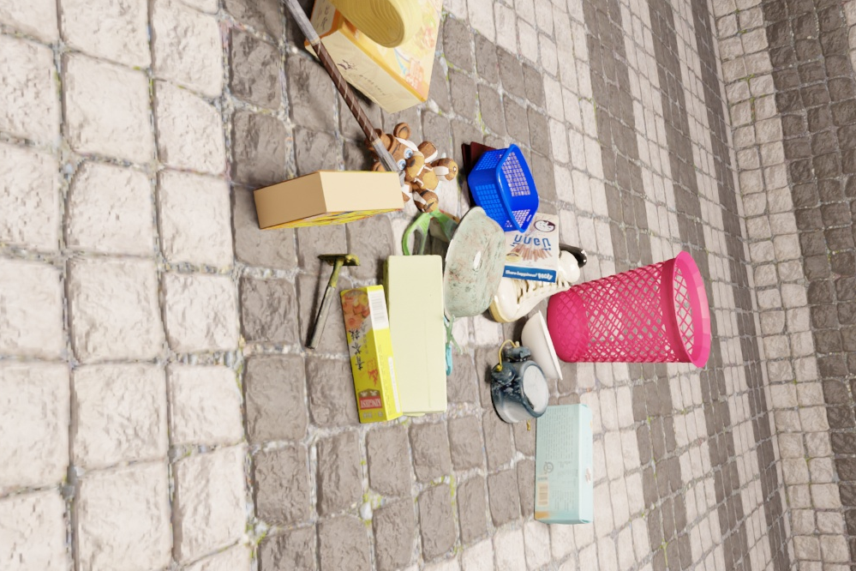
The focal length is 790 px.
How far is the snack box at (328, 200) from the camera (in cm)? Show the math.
Opposite edges: (254, 204), (401, 190)
True size parallel to the image plane ~ 15.2 cm
Size in the image = sqrt((401 - 254)**2 + (204 - 190)**2) = 148 px
Depth = focal length * true size / size in the image = 790 * 15.2 / 148 = 81.1 cm
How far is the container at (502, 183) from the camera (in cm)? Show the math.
Opposite edges: (510, 145), (509, 232)
True size parallel to the image plane ~ 12.6 cm
Size in the image = sqrt((510 - 509)**2 + (232 - 145)**2) = 87 px
Depth = focal length * true size / size in the image = 790 * 12.6 / 87 = 114.4 cm
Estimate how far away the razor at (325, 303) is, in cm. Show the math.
Opposite edges: (354, 254), (306, 346)
True size parallel to the image plane ~ 10.9 cm
Size in the image = sqrt((354 - 306)**2 + (346 - 254)**2) = 104 px
Depth = focal length * true size / size in the image = 790 * 10.9 / 104 = 82.8 cm
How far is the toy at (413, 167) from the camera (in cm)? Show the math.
Opposite edges: (380, 131), (446, 181)
True size parallel to the image plane ~ 9.9 cm
Size in the image = sqrt((446 - 380)**2 + (181 - 131)**2) = 83 px
Depth = focal length * true size / size in the image = 790 * 9.9 / 83 = 94.2 cm
